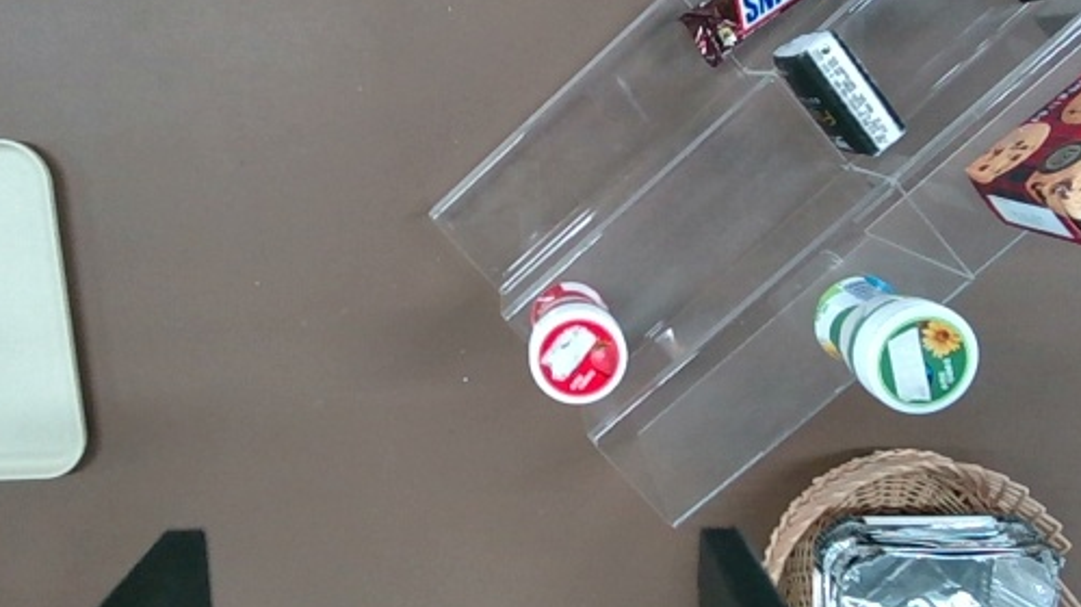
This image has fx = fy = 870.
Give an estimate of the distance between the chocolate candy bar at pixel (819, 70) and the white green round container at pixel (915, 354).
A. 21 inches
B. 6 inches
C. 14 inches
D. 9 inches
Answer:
B
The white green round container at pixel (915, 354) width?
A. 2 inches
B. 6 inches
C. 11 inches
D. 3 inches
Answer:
A
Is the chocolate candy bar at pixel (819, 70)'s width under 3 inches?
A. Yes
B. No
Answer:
A
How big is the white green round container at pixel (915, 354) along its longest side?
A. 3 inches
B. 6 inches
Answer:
A
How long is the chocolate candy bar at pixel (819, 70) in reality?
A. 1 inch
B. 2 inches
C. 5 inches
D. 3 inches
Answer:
D
